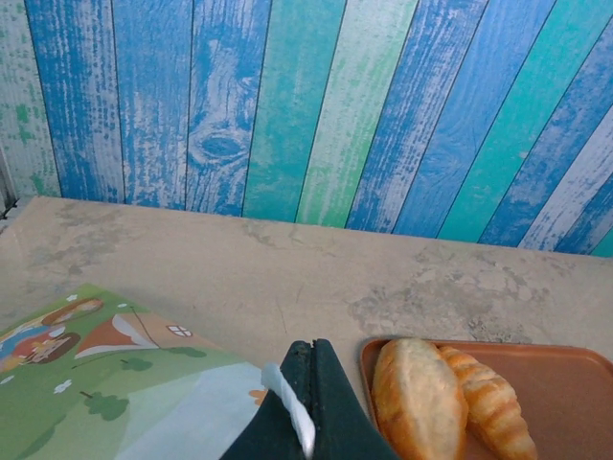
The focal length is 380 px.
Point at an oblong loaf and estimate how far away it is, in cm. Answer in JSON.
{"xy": [418, 398], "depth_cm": 36.3}
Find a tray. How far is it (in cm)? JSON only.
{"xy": [562, 383], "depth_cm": 48.4}
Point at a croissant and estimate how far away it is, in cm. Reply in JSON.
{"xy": [496, 422], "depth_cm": 38.3}
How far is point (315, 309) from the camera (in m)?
0.503
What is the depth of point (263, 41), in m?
0.497
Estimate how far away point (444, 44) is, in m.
0.526
